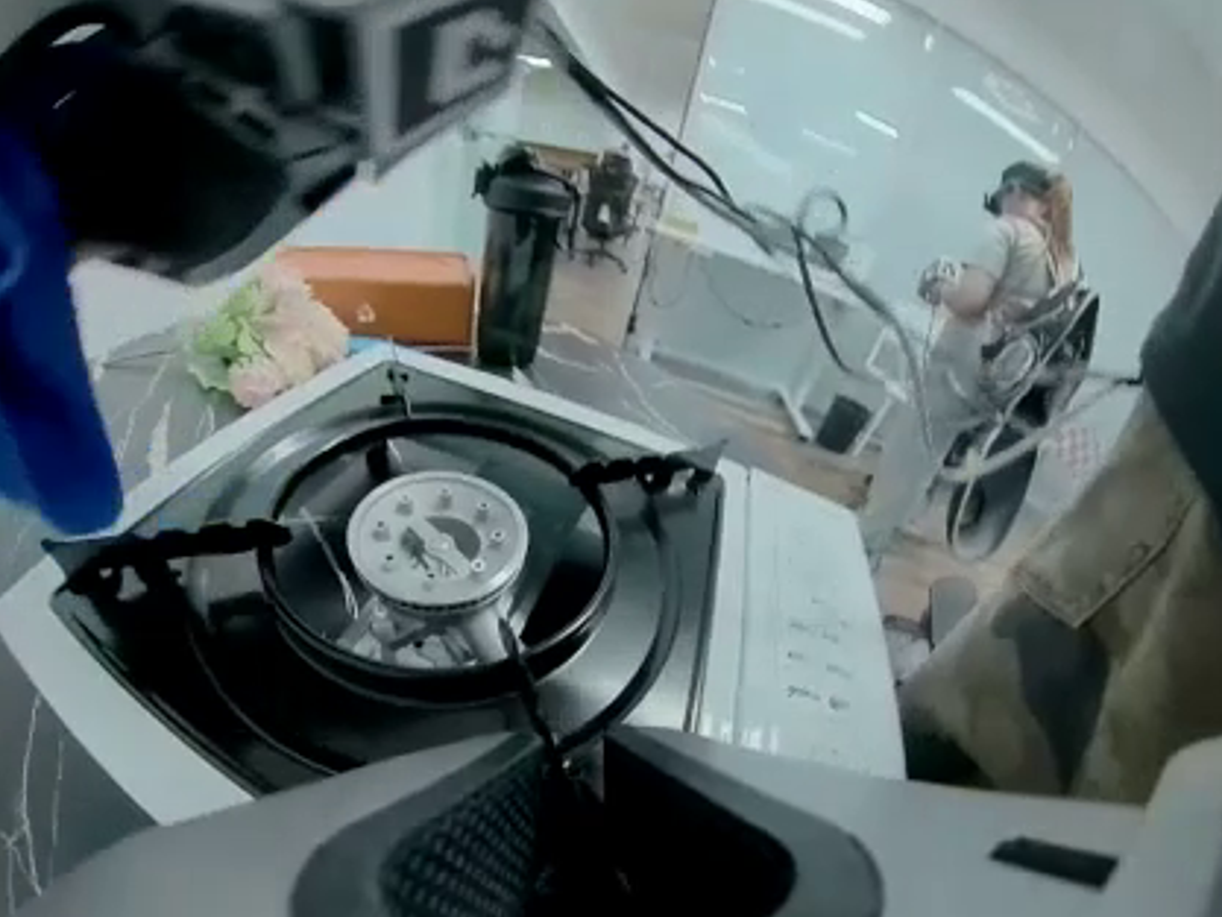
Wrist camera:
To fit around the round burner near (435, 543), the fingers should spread 2.6 in.
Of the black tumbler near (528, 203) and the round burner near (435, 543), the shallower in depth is the round burner.
